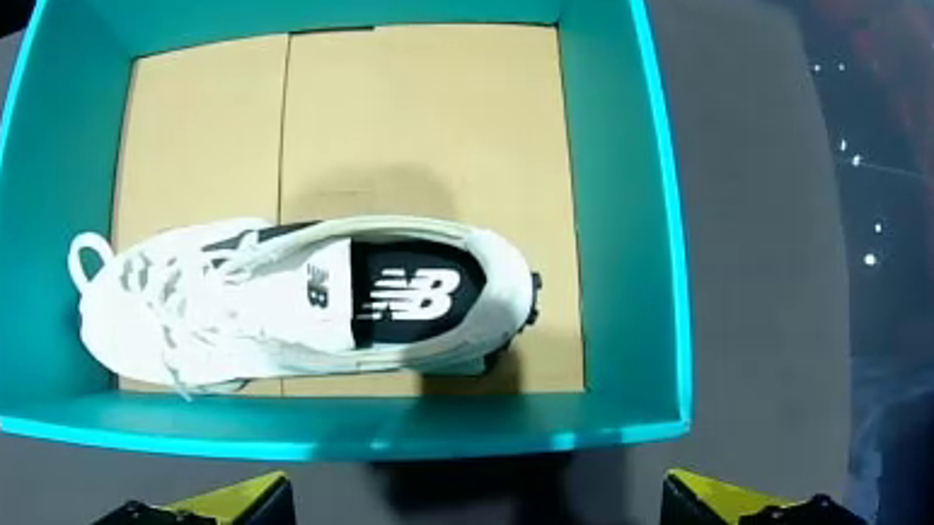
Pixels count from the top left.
1. Depth estimate for the white shoe, please.
23.9cm
2. How far should the jaws open to grab the white shoe?
7.3cm
